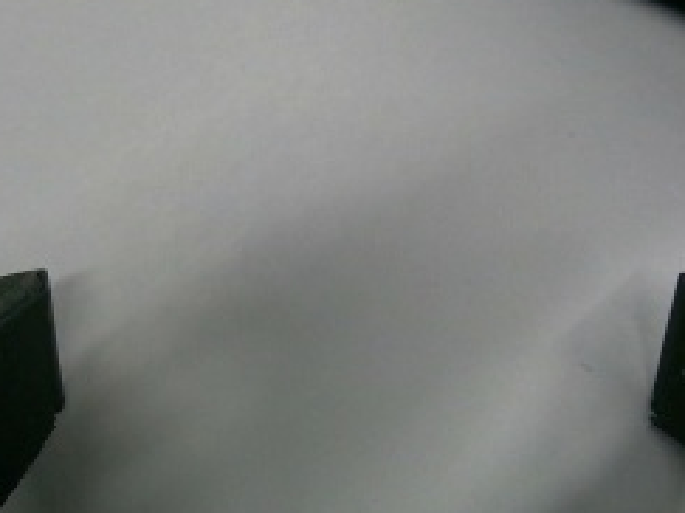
How far from the camera would you say the point at (632, 66) is? Report lengths in mm.
In camera coordinates, the point at (632, 66) has a depth of 142 mm.
Determine whether the point at (652, 100) is located at a distance greater than 88 mm from the camera. Reply YES or NO.
YES
Tell me the distance from the viewpoint to the point at (525, 150). Report lengths in mm.
From the look of it, the point at (525, 150) is 132 mm from the camera.
